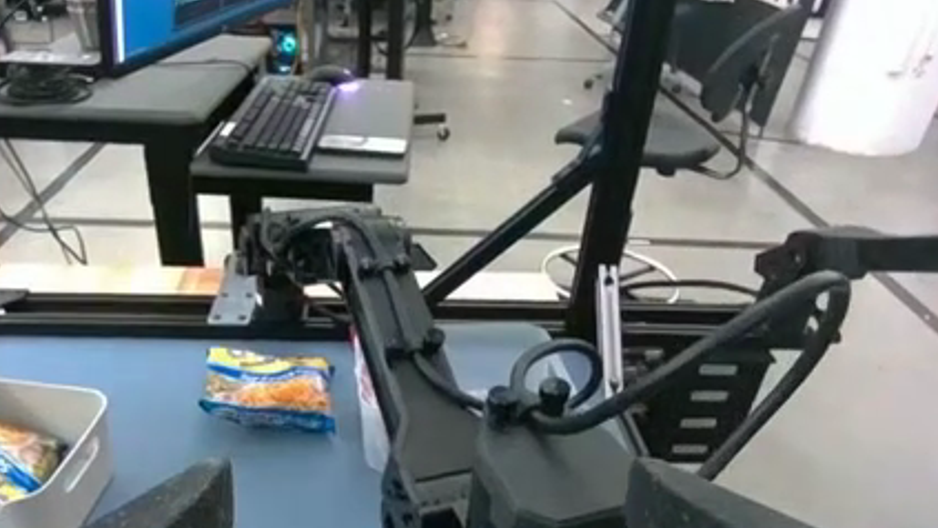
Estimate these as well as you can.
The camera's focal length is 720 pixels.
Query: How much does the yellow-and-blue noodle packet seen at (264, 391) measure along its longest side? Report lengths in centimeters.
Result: close to 11.8 centimeters
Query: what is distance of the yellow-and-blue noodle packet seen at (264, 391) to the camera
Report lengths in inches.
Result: About 27.5 inches from the camera.
